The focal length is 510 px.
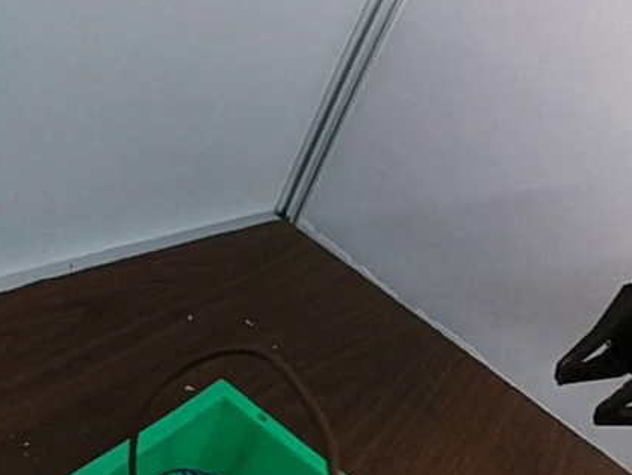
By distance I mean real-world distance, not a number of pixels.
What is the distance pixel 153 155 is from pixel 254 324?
19.6 cm

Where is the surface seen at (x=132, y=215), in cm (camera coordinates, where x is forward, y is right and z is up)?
(50.9, -19.2, 2.4)

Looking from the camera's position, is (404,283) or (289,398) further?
(404,283)

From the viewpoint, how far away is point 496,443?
45.8 cm

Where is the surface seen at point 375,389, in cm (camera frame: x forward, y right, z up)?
(46.4, 5.6, -14.3)

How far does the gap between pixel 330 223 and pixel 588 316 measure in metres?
0.38

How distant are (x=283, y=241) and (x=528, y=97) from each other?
0.35 meters

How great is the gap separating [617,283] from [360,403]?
347mm

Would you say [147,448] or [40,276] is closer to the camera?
[147,448]

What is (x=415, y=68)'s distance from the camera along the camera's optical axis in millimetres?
632

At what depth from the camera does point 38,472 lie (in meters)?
0.26

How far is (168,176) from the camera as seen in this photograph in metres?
0.53

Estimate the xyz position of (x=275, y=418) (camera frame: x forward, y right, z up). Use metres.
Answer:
(0.387, -0.033, -0.143)

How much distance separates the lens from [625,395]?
235 mm

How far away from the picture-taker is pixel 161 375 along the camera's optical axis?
37.5 cm

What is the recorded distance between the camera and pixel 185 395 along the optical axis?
0.37 m

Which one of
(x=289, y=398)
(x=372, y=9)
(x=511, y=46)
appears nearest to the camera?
(x=289, y=398)

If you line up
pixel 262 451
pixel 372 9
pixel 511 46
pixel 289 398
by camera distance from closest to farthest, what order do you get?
pixel 262 451
pixel 289 398
pixel 511 46
pixel 372 9

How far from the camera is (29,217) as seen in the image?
1.308ft

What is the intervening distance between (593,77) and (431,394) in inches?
15.85

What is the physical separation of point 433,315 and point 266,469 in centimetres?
44.1

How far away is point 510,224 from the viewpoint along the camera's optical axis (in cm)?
59.7

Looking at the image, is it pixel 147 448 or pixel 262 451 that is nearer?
pixel 147 448
